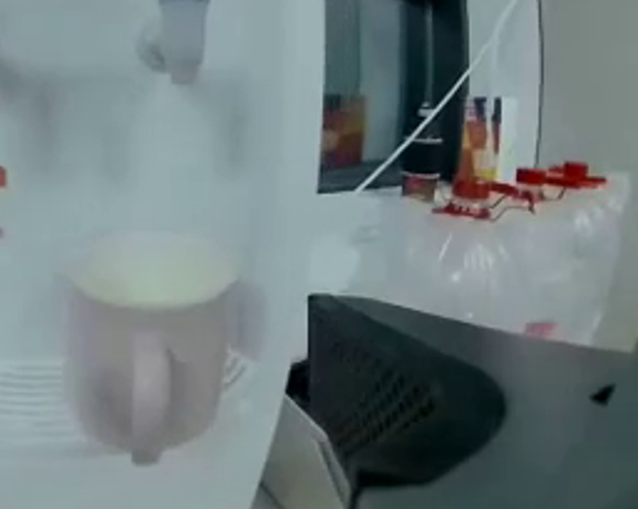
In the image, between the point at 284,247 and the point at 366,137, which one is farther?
the point at 366,137

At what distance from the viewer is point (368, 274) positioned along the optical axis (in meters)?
0.61

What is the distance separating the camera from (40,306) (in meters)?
0.18

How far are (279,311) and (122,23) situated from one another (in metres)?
0.20

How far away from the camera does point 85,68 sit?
0.15m

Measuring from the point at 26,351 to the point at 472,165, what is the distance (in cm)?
109.4

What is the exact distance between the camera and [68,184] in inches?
6.50

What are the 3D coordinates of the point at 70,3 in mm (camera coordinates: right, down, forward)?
(-114, -122, 127)

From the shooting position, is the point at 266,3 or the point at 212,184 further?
the point at 212,184

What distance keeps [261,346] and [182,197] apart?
0.372ft

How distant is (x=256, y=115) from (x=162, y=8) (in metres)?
0.09

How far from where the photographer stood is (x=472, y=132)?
1.05 m

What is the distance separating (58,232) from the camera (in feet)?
0.56

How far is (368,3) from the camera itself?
3.553ft

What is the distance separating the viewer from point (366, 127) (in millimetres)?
1251

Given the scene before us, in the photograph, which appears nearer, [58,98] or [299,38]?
[58,98]

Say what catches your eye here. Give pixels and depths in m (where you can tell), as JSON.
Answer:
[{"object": "cup", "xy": [145, 346]}, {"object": "grey tap", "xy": [179, 23], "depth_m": 0.131}]

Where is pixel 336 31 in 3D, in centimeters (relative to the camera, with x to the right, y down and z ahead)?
(9.7, -63.4, 103.2)
